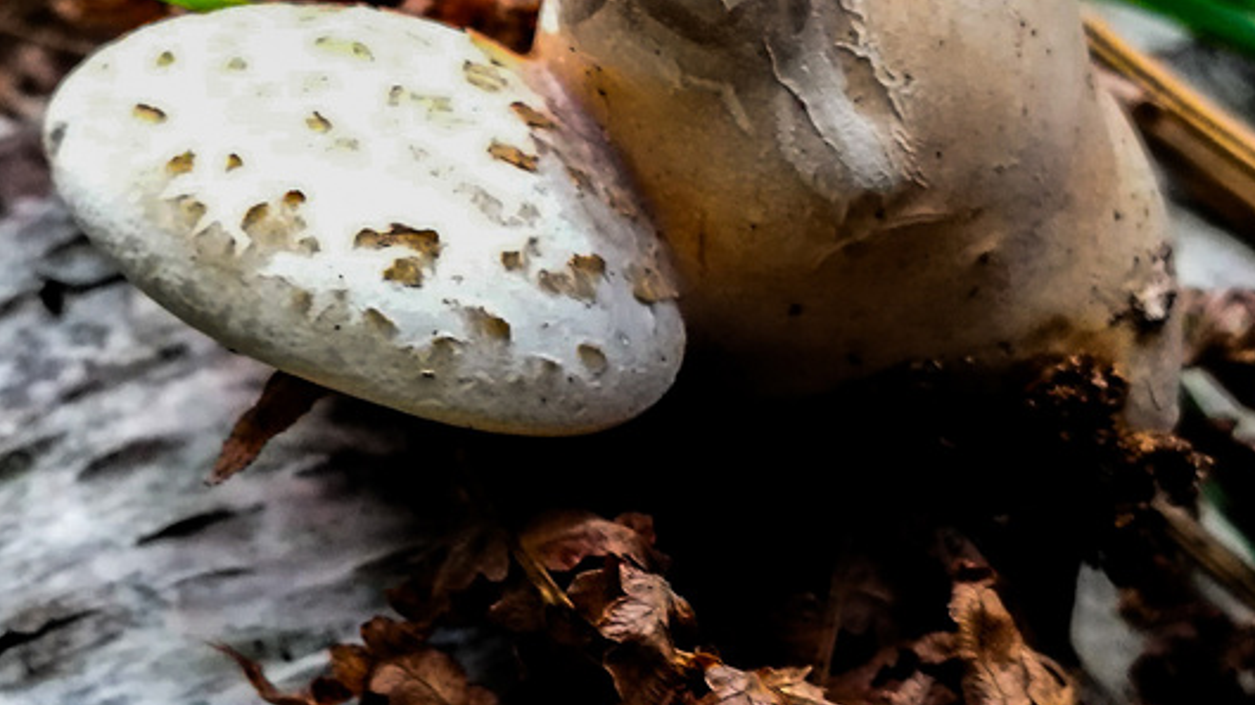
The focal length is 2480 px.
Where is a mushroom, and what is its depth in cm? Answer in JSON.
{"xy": [651, 143], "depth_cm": 22.2}
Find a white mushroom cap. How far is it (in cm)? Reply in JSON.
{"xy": [373, 210], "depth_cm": 19.9}
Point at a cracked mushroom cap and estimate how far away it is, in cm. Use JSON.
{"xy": [848, 98], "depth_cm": 21.7}
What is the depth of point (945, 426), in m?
0.236
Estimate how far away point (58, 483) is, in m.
0.258
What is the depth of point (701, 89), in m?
0.217
